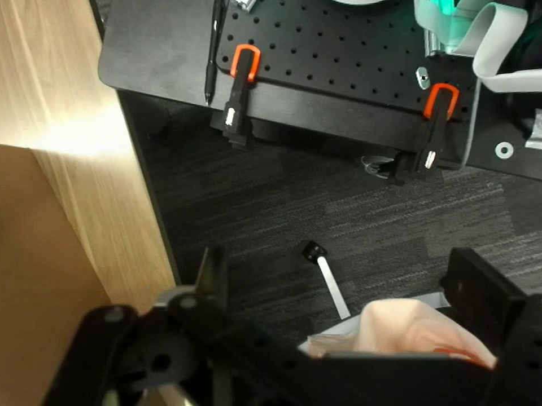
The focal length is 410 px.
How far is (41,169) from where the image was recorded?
0.605 meters

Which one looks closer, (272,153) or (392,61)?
(392,61)

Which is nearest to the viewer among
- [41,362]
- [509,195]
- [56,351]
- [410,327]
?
[410,327]

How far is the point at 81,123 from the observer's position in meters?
0.599

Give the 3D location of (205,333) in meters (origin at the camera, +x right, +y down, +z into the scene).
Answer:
(-0.016, 0.031, 0.098)

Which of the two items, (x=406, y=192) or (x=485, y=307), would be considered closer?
(x=485, y=307)

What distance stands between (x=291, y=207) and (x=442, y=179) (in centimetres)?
48.8

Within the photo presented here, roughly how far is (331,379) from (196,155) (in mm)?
1316

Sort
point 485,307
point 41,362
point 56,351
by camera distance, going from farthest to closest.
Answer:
1. point 56,351
2. point 41,362
3. point 485,307

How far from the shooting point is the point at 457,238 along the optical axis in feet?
4.381

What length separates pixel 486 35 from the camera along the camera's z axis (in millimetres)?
377

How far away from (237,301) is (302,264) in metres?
0.248

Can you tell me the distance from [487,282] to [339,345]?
0.998 ft

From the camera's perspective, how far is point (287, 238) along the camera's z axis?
4.435 ft

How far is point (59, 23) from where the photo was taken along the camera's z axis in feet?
1.946

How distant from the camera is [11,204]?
50.3 centimetres

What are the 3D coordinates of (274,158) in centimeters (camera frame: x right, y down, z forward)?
(0.9, -14.4, 134.5)

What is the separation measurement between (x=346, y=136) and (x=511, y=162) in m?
0.194

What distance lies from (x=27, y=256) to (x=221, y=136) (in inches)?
36.21

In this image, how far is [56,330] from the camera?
46.7 centimetres

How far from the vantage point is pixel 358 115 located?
50.5 centimetres

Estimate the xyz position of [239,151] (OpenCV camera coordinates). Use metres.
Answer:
(-0.103, -0.167, 1.349)

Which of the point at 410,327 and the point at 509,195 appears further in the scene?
the point at 509,195
